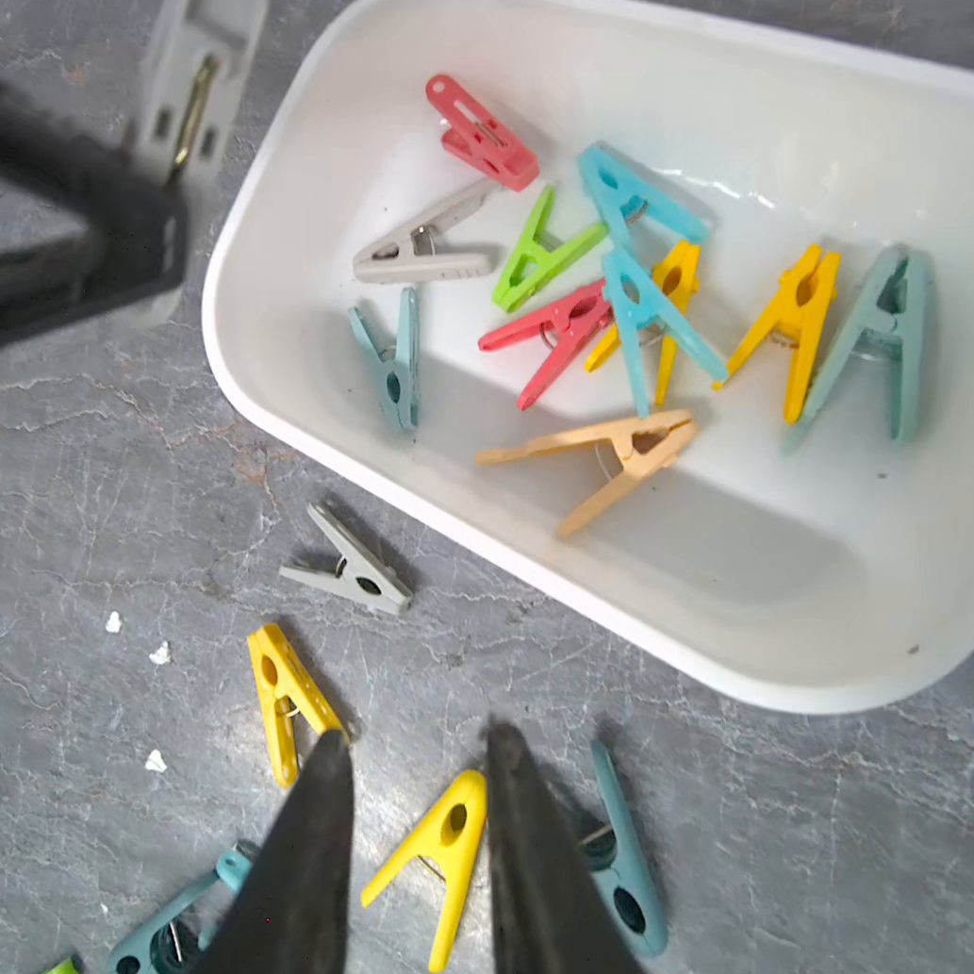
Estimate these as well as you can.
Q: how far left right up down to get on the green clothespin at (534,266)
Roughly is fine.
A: Right by 5cm / up by 2cm.
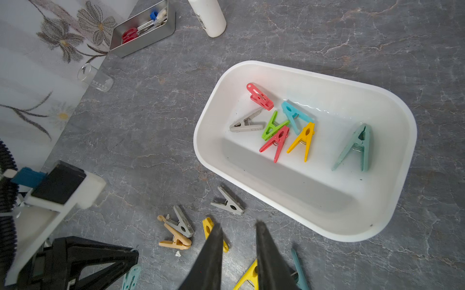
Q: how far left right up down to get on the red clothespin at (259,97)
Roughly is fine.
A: Right by 4cm / up by 3cm.
